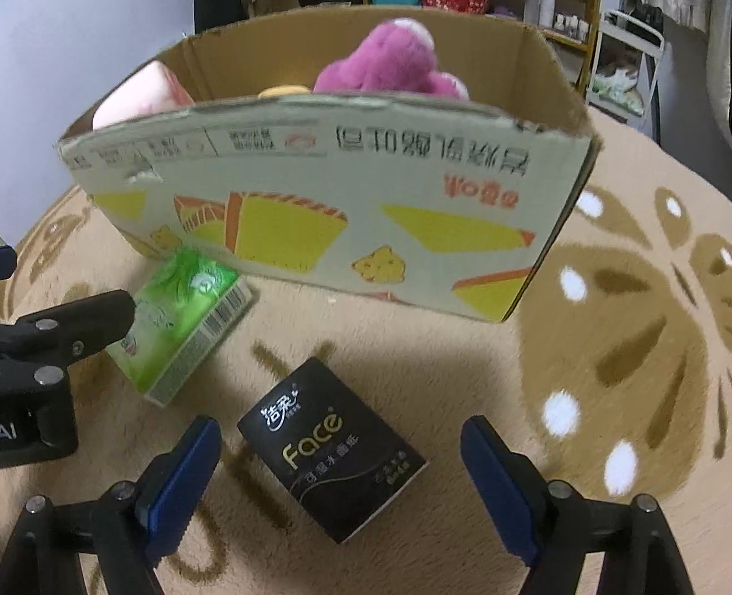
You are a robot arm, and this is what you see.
please estimate depth for pixel (593, 182)
1) 0.226 m
2) 0.394 m
Answer:
1) 0.226 m
i need the depth for pixel (133, 464)
1) 0.273 m
2) 0.064 m
3) 0.132 m
4) 0.562 m
Answer:
3) 0.132 m
So how far away from us is pixel (140, 361) in this picture?
1) 0.078 m
2) 0.134 m
3) 0.230 m
Answer:
2) 0.134 m
Depth estimate for pixel (324, 460), please.
1) 0.117 m
2) 0.068 m
Answer:
1) 0.117 m
what is distance of pixel (465, 406) to the camera
1) 0.213 m
2) 0.101 m
3) 0.069 m
4) 0.147 m
Answer:
4) 0.147 m
What is the distance between the camera and pixel (344, 435)?
1) 0.122 m
2) 0.394 m
3) 0.709 m
4) 0.219 m
Answer:
1) 0.122 m
I'm wondering how far pixel (324, 460) is from pixel (133, 464).
1) 0.050 m
2) 0.109 m
3) 0.530 m
4) 0.241 m
Answer:
2) 0.109 m
